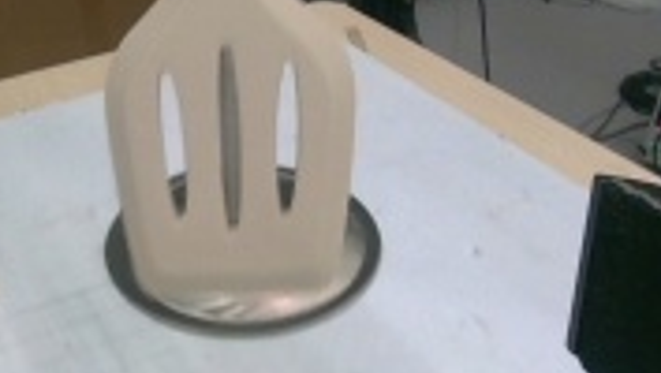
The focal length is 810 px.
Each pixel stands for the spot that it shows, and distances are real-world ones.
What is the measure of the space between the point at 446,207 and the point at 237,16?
26.0 cm

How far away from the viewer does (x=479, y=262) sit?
0.440 metres

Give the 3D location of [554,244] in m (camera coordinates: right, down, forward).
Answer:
(0.114, 0.031, 0.456)

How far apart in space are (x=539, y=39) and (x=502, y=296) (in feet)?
6.406

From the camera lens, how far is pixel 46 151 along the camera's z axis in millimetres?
511

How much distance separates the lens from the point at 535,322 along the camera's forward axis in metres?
0.405

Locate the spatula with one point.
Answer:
[233,147]

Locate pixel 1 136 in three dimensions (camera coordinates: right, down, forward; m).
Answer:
(-0.224, -0.035, 0.525)

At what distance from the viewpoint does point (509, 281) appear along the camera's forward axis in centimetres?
42.9

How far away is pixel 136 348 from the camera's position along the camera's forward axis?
1.220ft

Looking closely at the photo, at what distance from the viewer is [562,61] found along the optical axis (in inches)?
84.91

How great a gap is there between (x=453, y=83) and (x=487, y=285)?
24.2 centimetres

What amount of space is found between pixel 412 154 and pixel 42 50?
5.141 feet

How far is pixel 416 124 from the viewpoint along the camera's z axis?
55.6cm

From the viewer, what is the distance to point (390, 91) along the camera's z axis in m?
0.596

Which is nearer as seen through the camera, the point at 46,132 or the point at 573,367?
the point at 573,367
